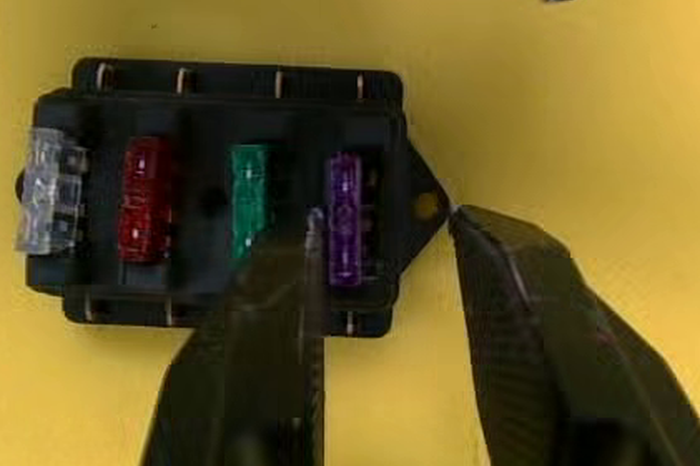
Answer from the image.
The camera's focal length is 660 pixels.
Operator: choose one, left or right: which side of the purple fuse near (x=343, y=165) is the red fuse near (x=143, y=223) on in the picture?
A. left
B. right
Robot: A.
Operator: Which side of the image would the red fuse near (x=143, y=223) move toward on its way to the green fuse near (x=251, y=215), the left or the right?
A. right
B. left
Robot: A.
